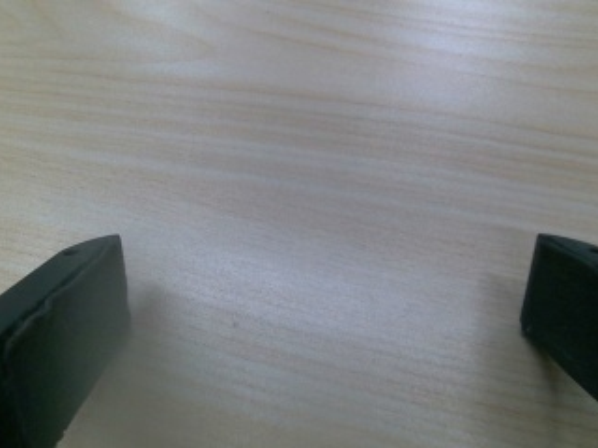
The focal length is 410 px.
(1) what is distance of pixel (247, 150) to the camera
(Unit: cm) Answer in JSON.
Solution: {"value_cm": 12.1}
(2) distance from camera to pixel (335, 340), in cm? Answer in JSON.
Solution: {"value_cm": 9.9}
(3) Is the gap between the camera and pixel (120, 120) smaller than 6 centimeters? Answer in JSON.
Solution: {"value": false}
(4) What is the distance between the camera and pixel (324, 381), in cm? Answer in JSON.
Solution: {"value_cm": 9.5}
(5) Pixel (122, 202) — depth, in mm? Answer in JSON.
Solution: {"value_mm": 113}
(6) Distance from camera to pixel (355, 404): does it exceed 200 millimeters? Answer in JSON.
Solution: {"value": false}
